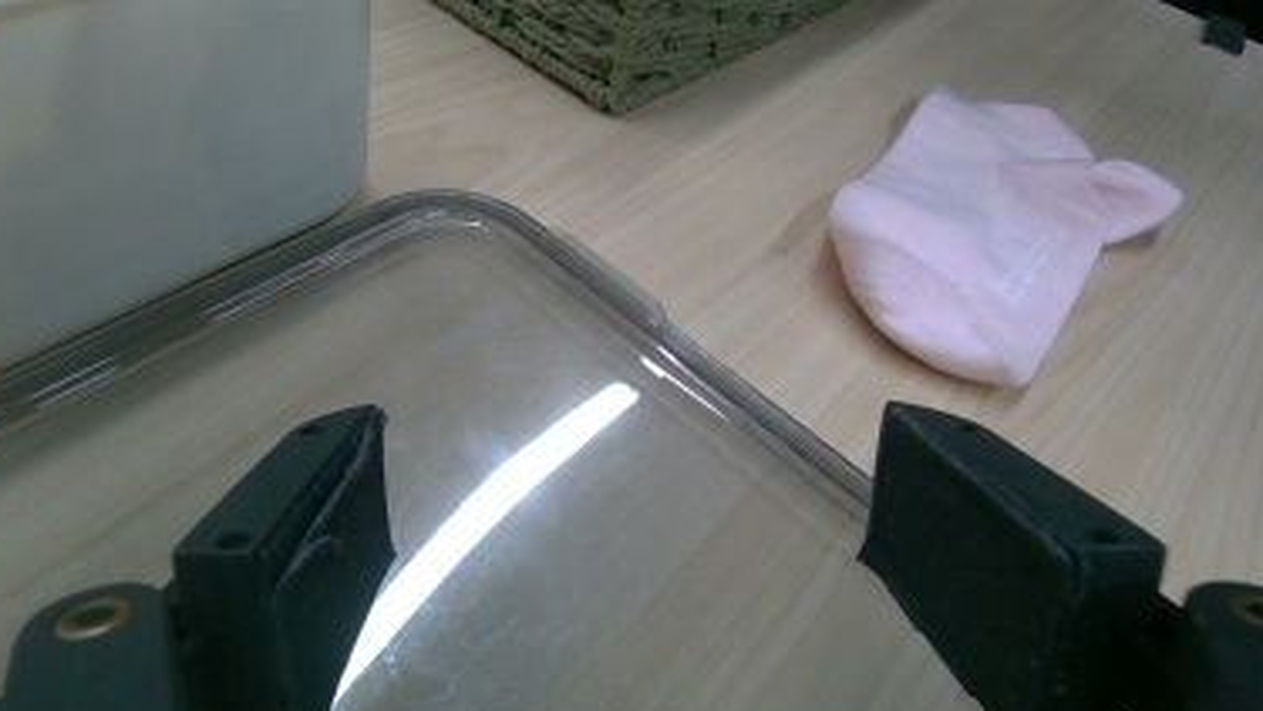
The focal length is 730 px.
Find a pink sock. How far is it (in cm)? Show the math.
Pixel: (978, 220)
Edges: (893, 145), (1073, 297)
Size in the image = sqrt((1073 - 893)**2 + (297 - 145)**2) = 236 px
Real size ~ 8.3 cm
Depth = focal length * real size / size in the image = 730 * 8.3 / 236 = 25.7 cm
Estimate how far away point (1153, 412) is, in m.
0.212
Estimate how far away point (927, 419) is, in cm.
9.1
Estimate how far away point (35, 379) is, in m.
0.155
